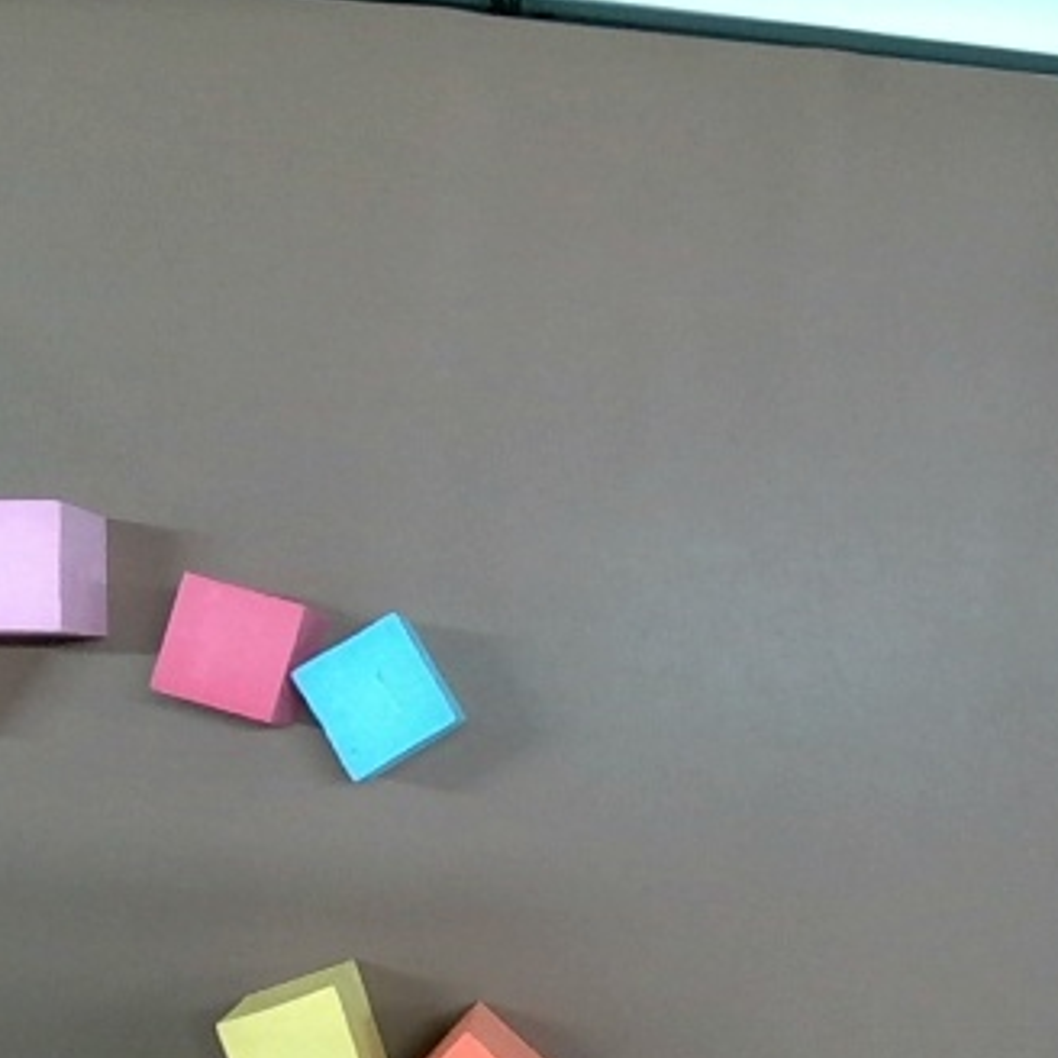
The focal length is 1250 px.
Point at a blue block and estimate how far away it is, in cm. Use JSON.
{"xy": [379, 698], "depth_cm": 60.0}
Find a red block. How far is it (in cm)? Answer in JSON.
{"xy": [237, 640], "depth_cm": 59.5}
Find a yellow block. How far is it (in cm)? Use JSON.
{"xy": [301, 1043], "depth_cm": 59.4}
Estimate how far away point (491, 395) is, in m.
0.66
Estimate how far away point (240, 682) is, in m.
0.59
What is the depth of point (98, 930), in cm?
65.1
